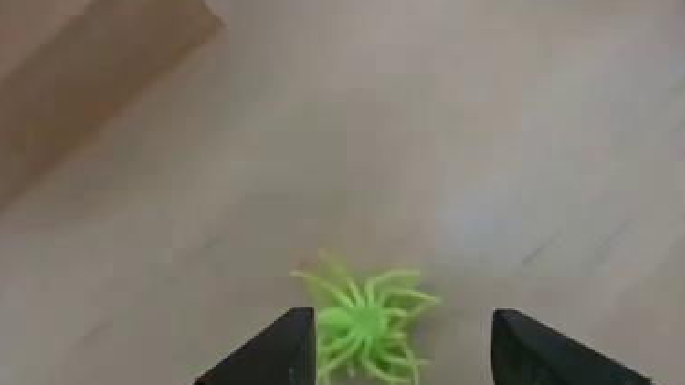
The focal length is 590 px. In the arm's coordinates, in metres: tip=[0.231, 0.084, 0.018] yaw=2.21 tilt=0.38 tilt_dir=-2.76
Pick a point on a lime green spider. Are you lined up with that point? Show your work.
Lime green spider: pixel (366, 311)
Where the gripper would land: (385, 317)
Offset right in the picture: about -0.005 m
Offset up in the picture: about 0.002 m
Picture right, in the arm's axes = (cos(yaw), sin(yaw)) = (cos(2.21), sin(2.21)) = (-0.597, 0.803)
Picture up, in the arm's axes = (-sin(yaw), cos(yaw)) = (-0.803, -0.597)
Move = offset right * picture right + offset up * picture up = -0.005 * (-0.597, 0.803) + 0.002 * (-0.803, -0.597) = (0.001, -0.005) m
New position = tip + move = (0.231, 0.084) + (0.001, -0.005) = (0.232, 0.079) m
Length of the move = sqrt(0.001^2 + (-0.005)^2) = 0.005 m
Lined up (within 0.02 m)? 0.005 < 0.02, so yes
